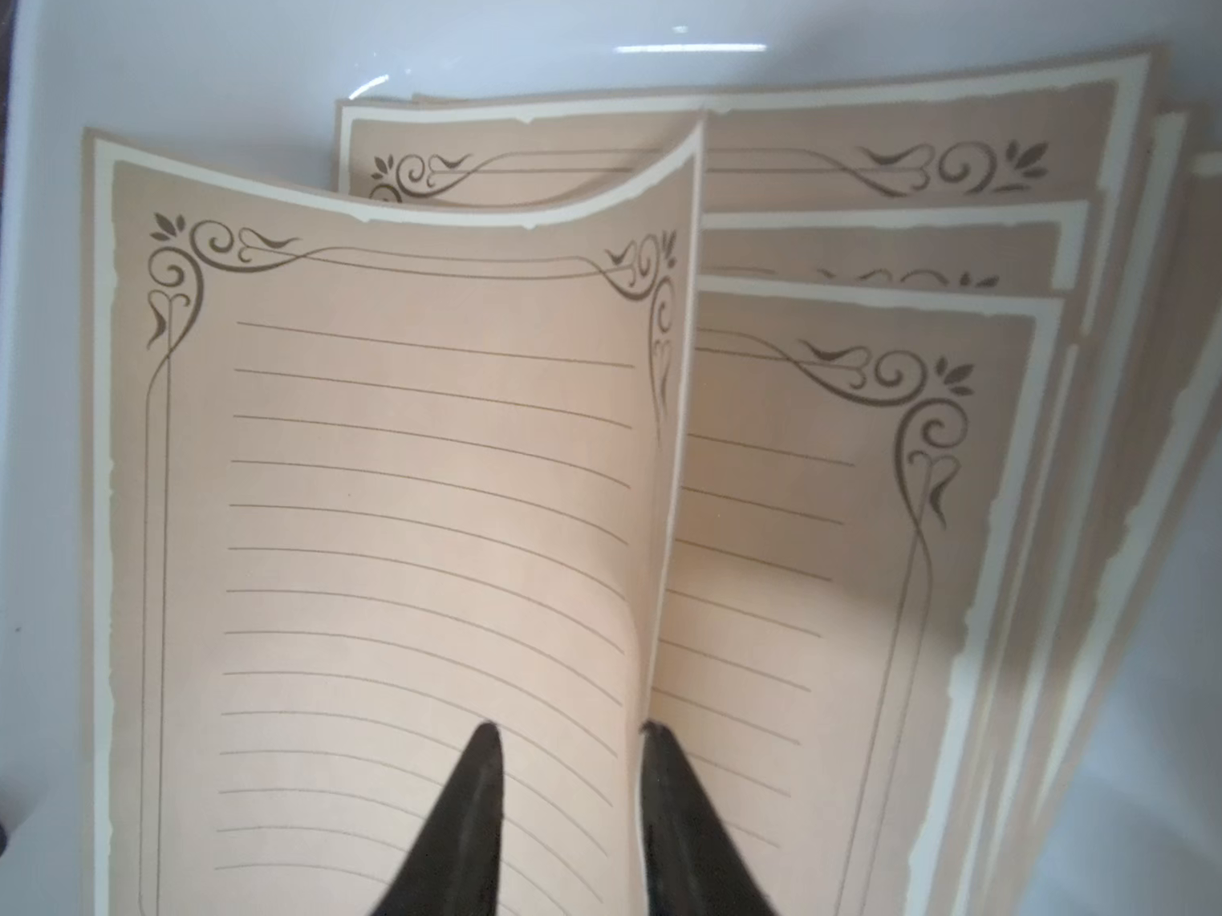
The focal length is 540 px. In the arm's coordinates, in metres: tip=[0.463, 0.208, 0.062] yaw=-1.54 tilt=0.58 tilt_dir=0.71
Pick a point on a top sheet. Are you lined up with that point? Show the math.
Top sheet: pixel (398, 496)
Spot straight below the gripper: (637, 654)
Error right in the picture ≈ -0.070 m
Error up in the picture ≈ 0.033 m
Picture right, in the arm's axes = (cos(yaw), sin(yaw)) = (cos(-1.54), sin(-1.54)) = (0.031, -1.000)
Picture up, in the arm's axes = (-sin(yaw), cos(yaw)) = (1.000, 0.031)
Move = error right × picture right + error up × picture up = -0.070 × (0.031, -1.000) + 0.033 × (1.000, 0.031) = (0.031, 0.071) m
Goal = tip + move = (0.463, 0.208) + (0.031, 0.071) = (0.494, 0.279) m
Distance to move = √(0.031² + 0.071²) = 0.077 m
Lined up (within 0.02 m)? 0.077 ≥ 0.02, so no
